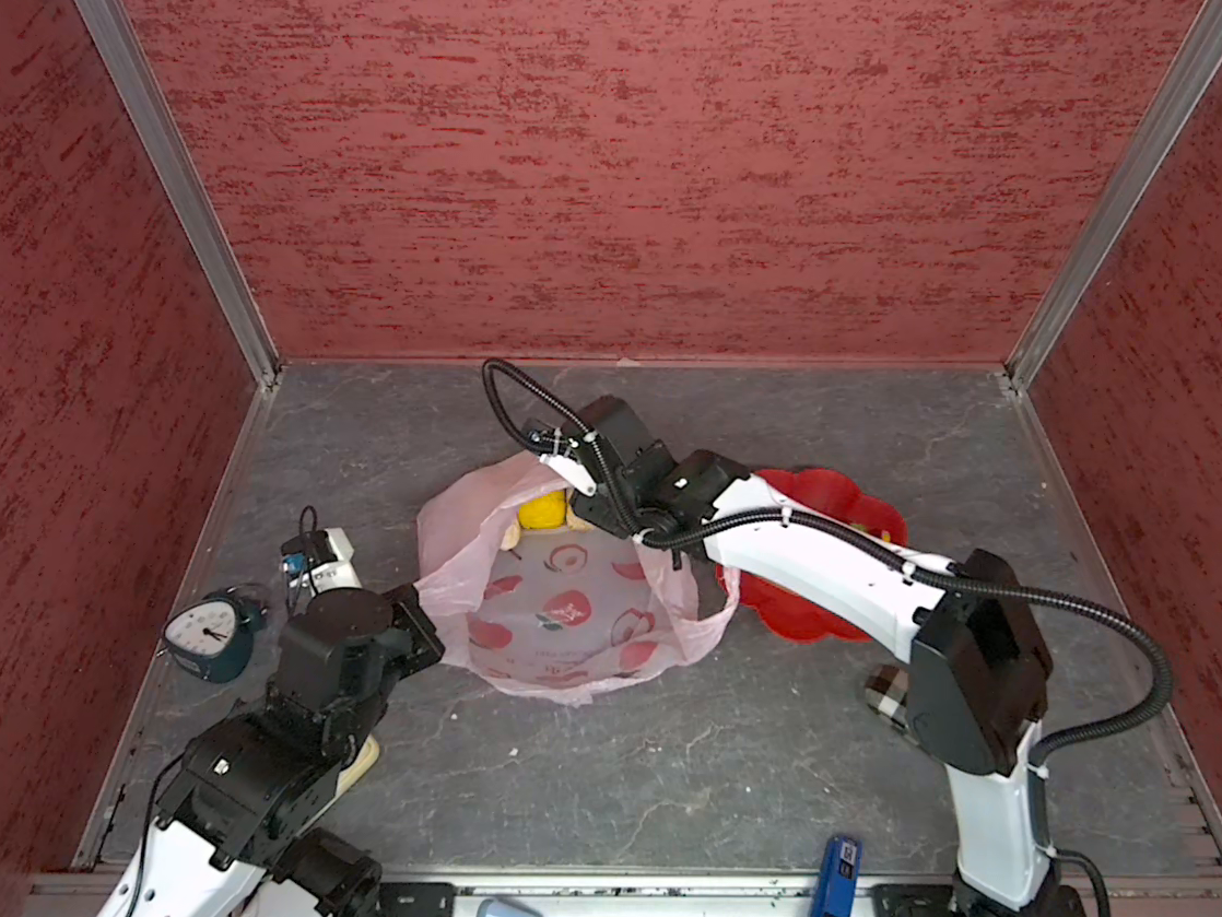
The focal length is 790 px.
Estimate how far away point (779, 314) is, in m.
1.20
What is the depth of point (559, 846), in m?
0.81
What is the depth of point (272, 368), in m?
1.26
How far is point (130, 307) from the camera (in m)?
0.93
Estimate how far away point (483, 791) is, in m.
0.84
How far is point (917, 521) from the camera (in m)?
1.07
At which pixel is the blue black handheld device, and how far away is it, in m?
(844, 855), 0.767 m
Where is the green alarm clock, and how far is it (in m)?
(203, 633), 0.897 m
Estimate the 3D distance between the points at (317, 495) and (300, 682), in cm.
59.8
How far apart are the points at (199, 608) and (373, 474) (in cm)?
28.0
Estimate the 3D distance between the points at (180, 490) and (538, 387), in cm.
64.8
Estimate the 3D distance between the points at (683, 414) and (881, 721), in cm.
50.4
